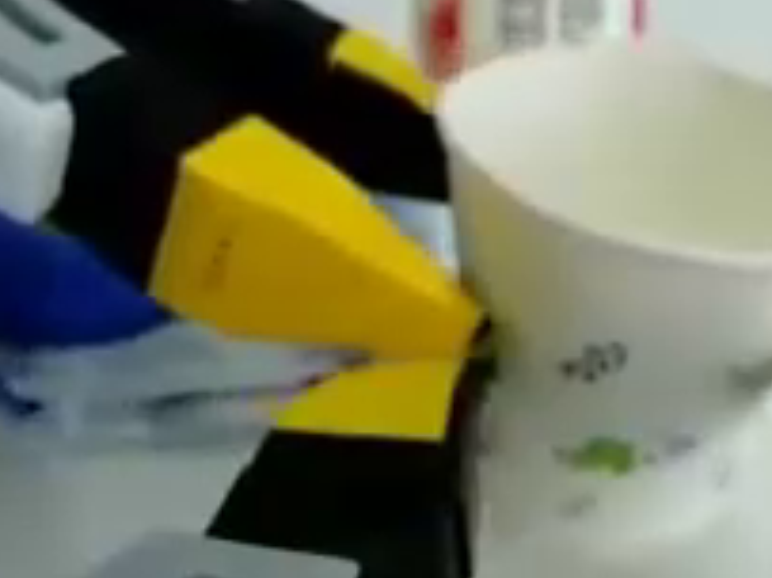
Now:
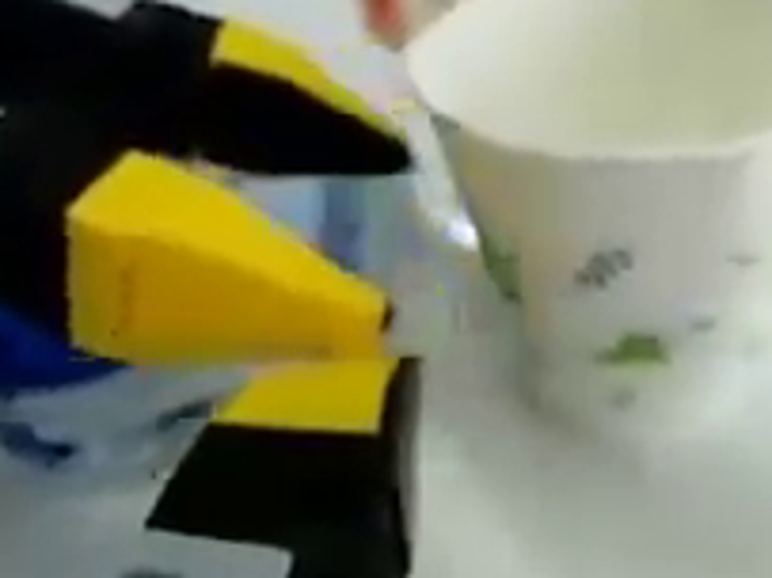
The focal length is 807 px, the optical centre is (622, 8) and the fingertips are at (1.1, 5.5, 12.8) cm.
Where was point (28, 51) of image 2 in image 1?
[143, 6]
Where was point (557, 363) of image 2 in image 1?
[518, 453]
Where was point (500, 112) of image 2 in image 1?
[529, 175]
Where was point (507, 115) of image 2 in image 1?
[536, 181]
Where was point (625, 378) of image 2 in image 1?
[587, 482]
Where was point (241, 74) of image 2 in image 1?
[358, 79]
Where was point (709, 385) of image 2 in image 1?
[674, 505]
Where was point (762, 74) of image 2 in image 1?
out of view
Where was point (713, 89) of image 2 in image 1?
[743, 203]
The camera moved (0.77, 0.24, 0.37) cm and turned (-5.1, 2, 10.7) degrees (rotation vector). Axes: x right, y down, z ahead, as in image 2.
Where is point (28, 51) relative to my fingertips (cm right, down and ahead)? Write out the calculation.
Same point in image 1: (143, 6)
Lens distortion: too large to triangulate
Depth by eye ≈ 13.3 cm
Right of the camera ≈ -12.2 cm
Down from the camera ≈ 0.9 cm
Offset = (right, down, depth) − fingertips = (-12.2, 0.9, 13.3) − (1.1, 5.5, 12.8) = (-13.3, -4.6, 0.5) cm
If I closed now, would that point be between the fingertips? no
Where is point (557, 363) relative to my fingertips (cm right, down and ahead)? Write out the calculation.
Same point in image 1: (518, 453)
Lens distortion: too large to triangulate
Depth by eye ≈ 14.2 cm
Right of the camera ≈ -1.2 cm
Down from the camera ≈ 6.7 cm
Offset = (right, down, depth) − fingertips = (-1.2, 6.7, 14.2) − (1.1, 5.5, 12.8) = (-2.3, 1.2, 1.4) cm
If I closed now, would that point be between the fingertips? maybe
